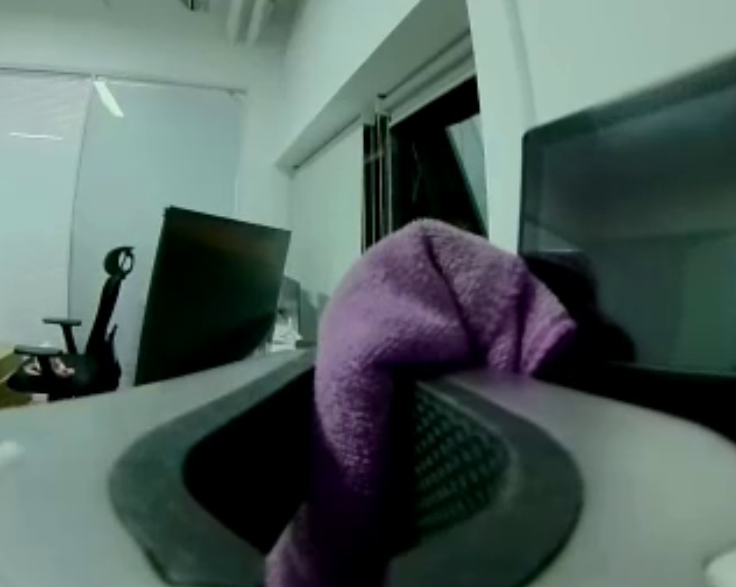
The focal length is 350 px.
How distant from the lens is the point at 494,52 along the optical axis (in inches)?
20.07

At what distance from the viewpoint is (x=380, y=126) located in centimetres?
131.7

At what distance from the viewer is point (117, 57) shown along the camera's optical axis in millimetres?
1881

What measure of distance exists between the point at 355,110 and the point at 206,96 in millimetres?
1598

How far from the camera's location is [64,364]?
1683mm

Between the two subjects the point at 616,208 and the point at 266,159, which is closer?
the point at 616,208

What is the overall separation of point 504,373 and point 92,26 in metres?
3.34

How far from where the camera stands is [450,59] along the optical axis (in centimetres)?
86.3

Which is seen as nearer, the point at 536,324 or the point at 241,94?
the point at 536,324

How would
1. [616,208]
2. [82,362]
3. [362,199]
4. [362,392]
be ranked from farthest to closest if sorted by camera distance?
[82,362] → [362,199] → [362,392] → [616,208]

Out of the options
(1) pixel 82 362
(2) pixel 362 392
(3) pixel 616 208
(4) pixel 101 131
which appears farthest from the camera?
(4) pixel 101 131

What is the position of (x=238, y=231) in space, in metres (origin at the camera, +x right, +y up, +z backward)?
(-0.203, 0.090, -0.531)

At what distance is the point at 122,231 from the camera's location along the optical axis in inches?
85.12

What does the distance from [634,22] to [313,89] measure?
5.014ft

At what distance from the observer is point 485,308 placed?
10.0 centimetres

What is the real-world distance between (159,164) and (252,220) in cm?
80.7

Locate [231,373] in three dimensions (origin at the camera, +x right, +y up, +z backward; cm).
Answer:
(-3.7, -2.3, -9.8)

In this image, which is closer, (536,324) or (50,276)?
(536,324)

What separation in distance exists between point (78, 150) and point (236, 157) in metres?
1.19

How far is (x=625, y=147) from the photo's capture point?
0.07 metres

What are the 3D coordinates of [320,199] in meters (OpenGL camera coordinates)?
(-0.270, 0.521, -1.929)

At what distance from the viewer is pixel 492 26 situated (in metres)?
0.50

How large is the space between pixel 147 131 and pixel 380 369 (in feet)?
9.23
